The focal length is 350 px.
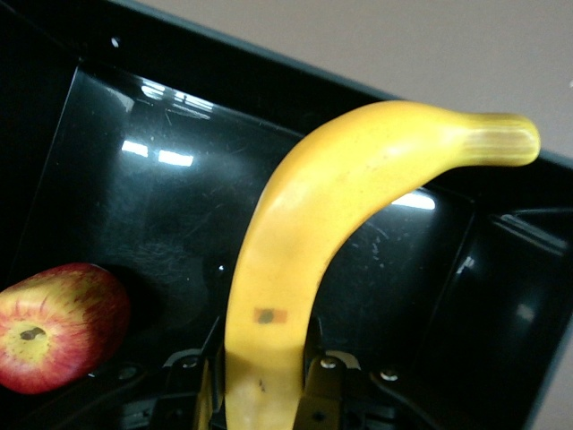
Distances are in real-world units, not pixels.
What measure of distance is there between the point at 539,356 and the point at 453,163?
0.098 metres

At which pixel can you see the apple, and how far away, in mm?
(55, 326), 185 mm

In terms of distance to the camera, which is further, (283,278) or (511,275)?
(511,275)

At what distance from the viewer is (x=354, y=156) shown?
0.117 m

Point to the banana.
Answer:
(313, 233)

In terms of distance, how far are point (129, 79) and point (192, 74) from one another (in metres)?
0.073

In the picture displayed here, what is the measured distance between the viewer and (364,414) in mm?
106

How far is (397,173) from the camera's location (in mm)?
117

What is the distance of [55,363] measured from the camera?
0.610 ft

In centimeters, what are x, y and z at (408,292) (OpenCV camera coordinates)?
(8.4, 5.2, 24.3)

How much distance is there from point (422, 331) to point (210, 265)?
0.156 metres

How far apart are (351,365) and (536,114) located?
21.5 cm

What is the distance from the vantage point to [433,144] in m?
0.116

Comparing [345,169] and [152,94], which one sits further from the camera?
[152,94]

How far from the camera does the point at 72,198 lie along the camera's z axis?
0.248 m

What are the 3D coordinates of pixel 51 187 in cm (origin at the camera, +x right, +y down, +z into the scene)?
(-17.2, -2.3, 24.9)

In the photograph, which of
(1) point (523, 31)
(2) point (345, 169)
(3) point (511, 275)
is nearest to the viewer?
(2) point (345, 169)

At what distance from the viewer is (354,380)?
0.385 feet

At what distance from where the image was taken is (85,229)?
249 millimetres

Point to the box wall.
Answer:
[178, 64]
